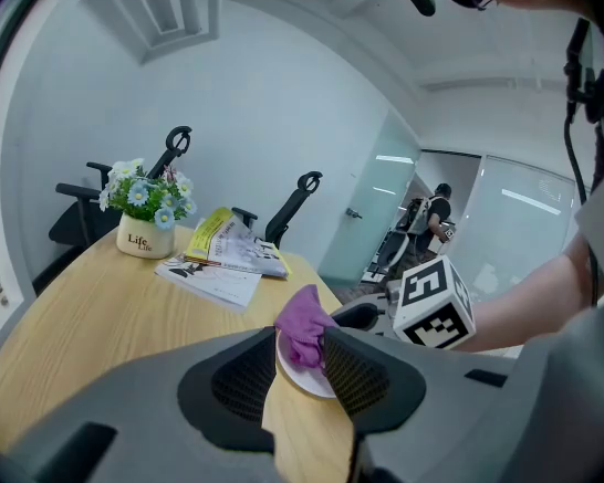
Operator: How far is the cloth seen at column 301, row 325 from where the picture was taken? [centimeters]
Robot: 21.9 centimetres
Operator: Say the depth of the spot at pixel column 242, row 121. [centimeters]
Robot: 117.5 centimetres
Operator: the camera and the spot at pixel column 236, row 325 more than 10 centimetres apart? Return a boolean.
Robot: true
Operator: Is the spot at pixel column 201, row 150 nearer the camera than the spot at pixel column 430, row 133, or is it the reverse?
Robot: the spot at pixel column 201, row 150
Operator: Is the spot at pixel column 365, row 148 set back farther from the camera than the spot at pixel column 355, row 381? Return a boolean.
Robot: true
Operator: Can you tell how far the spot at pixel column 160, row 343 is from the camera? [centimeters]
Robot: 15.2 centimetres
